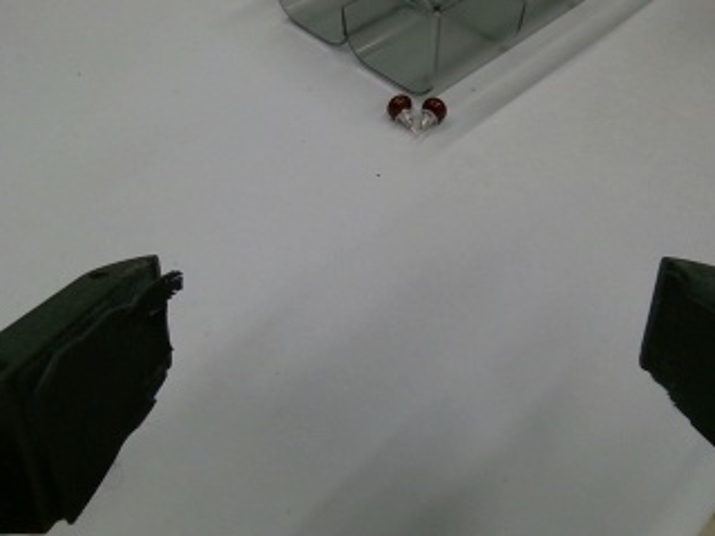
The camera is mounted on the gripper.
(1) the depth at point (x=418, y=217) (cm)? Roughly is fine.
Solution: 19 centimetres.
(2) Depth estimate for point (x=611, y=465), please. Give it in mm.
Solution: 135 millimetres.
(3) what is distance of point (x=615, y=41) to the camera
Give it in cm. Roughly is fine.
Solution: 24 centimetres.
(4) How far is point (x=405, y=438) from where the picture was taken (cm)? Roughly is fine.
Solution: 14 centimetres.
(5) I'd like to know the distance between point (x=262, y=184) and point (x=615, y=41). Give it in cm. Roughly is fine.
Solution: 19 centimetres.
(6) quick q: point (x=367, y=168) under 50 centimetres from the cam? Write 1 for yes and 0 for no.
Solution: 1
